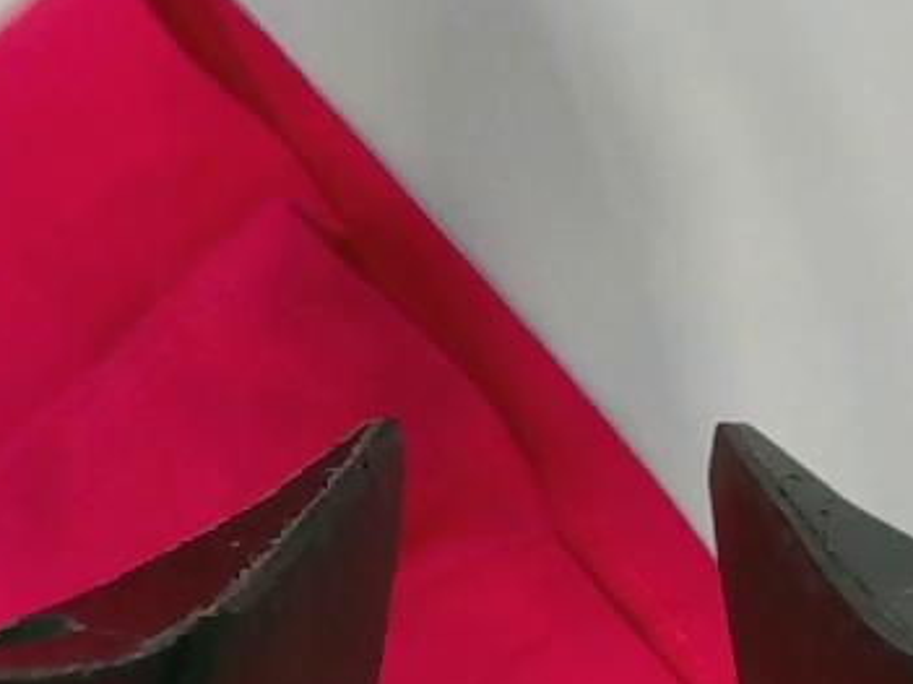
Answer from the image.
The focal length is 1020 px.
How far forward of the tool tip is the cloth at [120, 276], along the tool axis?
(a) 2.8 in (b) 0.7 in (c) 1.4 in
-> c
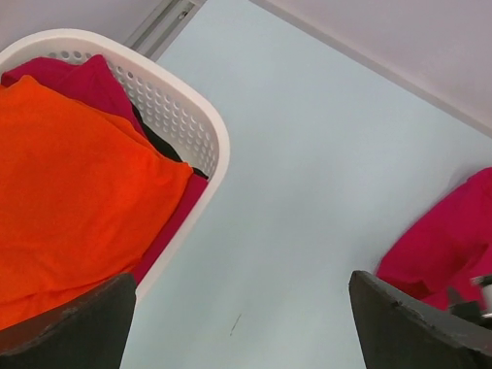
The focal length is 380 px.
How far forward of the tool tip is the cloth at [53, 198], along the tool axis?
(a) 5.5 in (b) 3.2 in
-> a
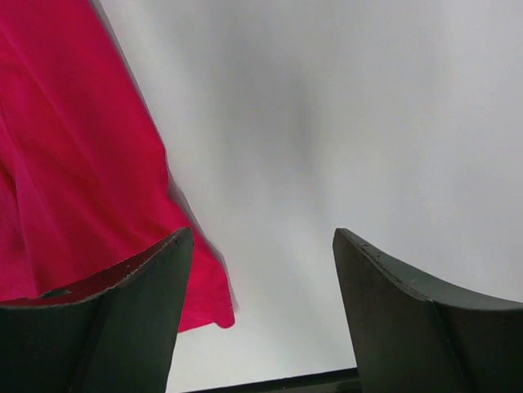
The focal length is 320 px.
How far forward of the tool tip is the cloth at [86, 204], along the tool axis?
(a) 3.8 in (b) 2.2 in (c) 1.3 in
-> b
